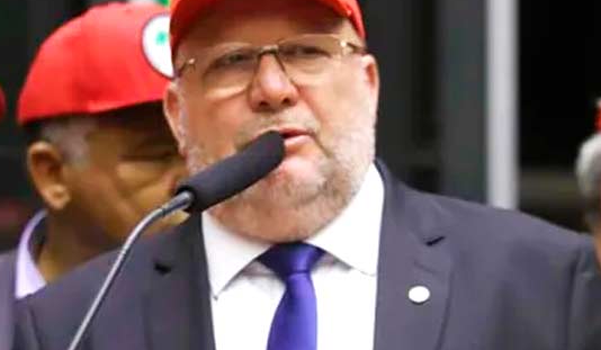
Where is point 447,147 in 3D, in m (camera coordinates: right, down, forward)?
(0.45, -0.08, 16.47)

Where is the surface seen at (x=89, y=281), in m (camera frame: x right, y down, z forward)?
(-0.30, 0.15, 7.77)

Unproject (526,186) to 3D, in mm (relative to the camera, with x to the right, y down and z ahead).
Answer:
(706, 35, 16978)

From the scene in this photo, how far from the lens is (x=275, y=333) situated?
752 centimetres

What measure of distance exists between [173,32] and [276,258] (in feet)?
1.54

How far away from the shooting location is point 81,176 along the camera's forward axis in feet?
36.9

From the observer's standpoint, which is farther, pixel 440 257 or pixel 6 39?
pixel 6 39

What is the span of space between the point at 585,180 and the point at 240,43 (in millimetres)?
3940

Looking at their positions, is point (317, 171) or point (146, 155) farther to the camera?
point (146, 155)

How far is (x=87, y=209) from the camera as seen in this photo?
11.2 m

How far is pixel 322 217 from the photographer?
25.1 ft

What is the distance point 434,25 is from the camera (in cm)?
1649

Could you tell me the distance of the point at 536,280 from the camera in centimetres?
760

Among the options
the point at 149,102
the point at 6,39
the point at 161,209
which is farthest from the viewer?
the point at 6,39

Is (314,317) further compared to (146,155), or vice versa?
(146,155)

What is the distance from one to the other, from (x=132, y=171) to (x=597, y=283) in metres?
3.57

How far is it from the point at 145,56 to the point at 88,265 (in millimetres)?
3254

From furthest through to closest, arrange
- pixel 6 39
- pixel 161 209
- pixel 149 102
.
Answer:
pixel 6 39, pixel 149 102, pixel 161 209

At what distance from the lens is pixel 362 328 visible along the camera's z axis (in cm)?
757

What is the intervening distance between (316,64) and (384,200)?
8.8 inches

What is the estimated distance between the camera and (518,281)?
7.60m

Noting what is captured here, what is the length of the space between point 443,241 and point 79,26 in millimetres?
3876

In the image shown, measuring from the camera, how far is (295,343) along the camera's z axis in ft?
24.5
